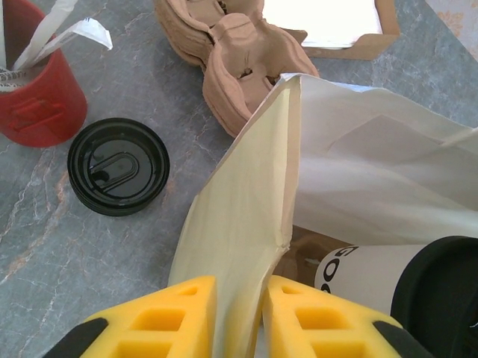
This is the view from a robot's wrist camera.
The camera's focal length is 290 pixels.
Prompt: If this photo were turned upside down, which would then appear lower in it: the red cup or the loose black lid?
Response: the red cup

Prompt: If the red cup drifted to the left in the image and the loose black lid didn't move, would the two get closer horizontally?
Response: no

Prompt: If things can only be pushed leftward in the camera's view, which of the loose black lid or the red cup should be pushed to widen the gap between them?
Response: the red cup

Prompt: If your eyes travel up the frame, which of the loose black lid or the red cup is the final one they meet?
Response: the red cup

